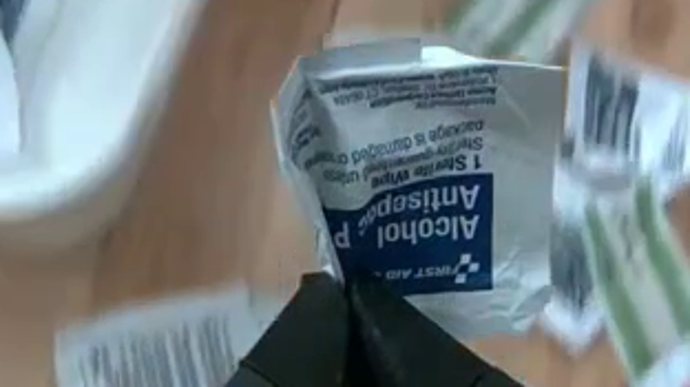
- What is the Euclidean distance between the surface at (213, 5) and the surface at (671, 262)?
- 17 cm
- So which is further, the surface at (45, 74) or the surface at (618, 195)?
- The surface at (618, 195)
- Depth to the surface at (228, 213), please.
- 21 cm
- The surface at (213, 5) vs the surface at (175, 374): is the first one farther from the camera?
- Yes
